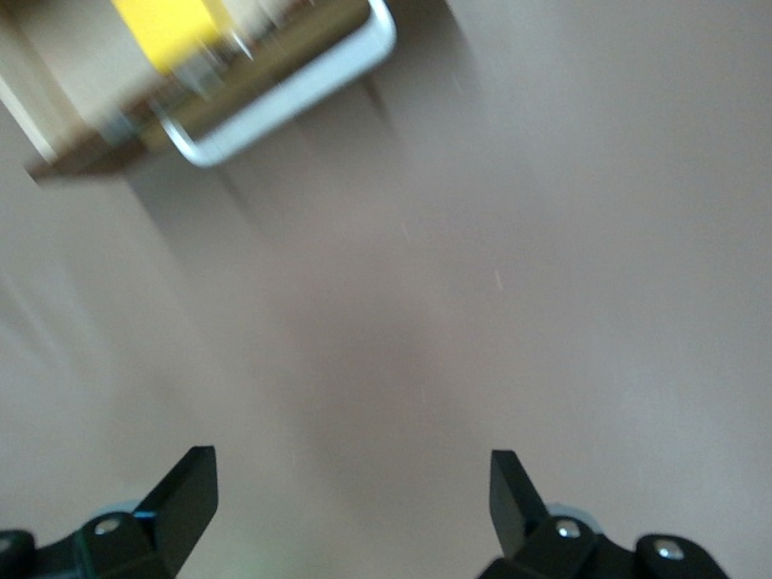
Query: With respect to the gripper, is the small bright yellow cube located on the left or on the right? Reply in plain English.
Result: The small bright yellow cube is positioned to the gripper's left.
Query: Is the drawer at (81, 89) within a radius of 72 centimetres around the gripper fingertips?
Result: Yep
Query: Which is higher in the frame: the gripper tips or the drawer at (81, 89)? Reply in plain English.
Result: In the frame, the drawer at (81, 89) appears higher than the gripper tips.
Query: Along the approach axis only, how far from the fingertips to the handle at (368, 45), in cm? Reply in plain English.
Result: Looking down the gripper's axis, the fingertips are behind the handle by 16 centimetres.
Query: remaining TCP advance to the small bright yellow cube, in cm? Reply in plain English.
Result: In the pointing direction, the distance still to close between the jaws and the small bright yellow cube is 15 centimetres.
